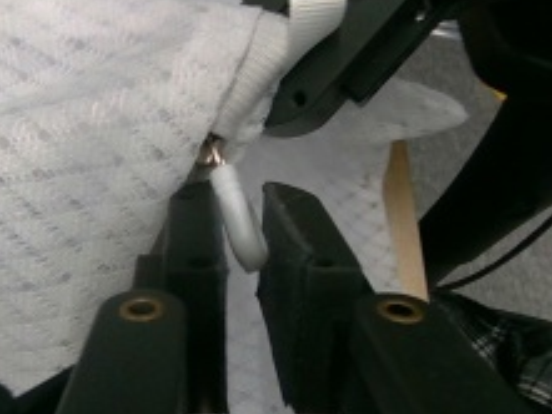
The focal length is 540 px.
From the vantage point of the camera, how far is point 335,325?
0.079 meters

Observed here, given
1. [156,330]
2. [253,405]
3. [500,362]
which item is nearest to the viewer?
[156,330]

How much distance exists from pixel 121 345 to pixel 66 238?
69mm

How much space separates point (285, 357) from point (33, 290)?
0.245 ft

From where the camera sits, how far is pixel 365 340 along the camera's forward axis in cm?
6.9

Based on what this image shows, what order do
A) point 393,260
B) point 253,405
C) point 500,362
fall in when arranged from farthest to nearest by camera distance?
point 500,362, point 393,260, point 253,405

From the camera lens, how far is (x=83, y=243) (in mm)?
122

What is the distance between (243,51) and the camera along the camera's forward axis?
0.119 metres

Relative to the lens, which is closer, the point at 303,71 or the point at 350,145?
the point at 303,71

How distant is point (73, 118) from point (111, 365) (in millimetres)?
79

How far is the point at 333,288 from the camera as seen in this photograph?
0.079m

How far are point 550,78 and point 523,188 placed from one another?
5.61 inches

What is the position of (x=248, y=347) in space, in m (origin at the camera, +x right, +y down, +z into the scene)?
(-0.008, 0.041, 0.156)

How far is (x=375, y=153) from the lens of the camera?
0.668 ft

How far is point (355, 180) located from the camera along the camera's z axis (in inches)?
7.71

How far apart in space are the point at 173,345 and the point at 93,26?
92 millimetres

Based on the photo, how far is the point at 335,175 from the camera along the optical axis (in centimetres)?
19.4

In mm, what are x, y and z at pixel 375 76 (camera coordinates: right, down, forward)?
(21, -27, 120)

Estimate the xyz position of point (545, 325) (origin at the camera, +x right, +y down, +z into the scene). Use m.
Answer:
(0.153, 0.069, 0.328)

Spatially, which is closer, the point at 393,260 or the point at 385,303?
the point at 385,303

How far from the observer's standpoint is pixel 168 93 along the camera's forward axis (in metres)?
0.121

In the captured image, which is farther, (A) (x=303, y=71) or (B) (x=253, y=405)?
(B) (x=253, y=405)
